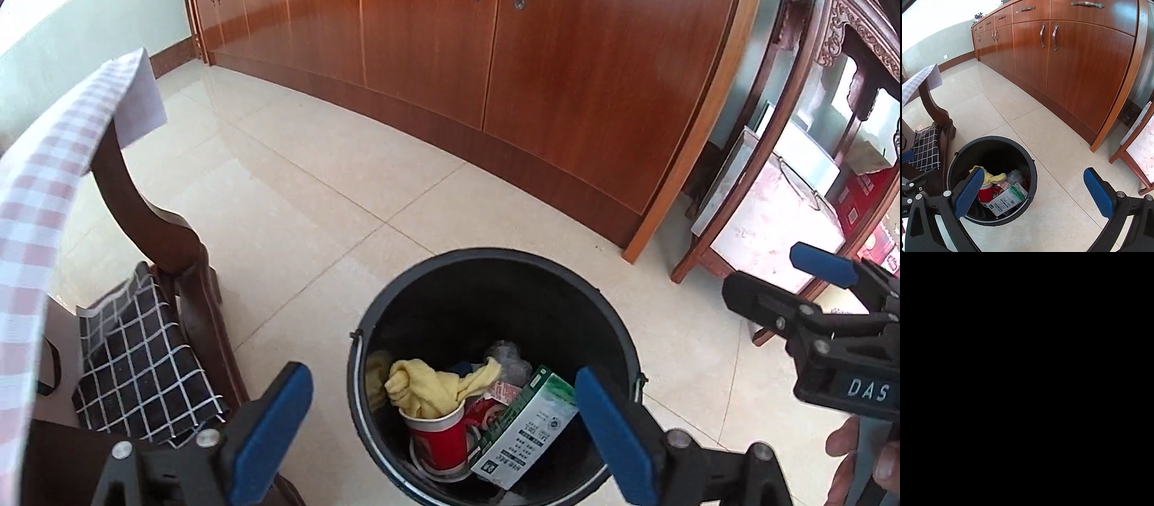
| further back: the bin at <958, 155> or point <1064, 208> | point <1064, 208> |
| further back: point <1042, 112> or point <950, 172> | point <1042, 112> |
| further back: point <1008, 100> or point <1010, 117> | point <1008, 100> |
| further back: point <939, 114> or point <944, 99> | point <944, 99> |
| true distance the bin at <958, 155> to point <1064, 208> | 43.6 cm |
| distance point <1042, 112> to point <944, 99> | 105.6 cm |
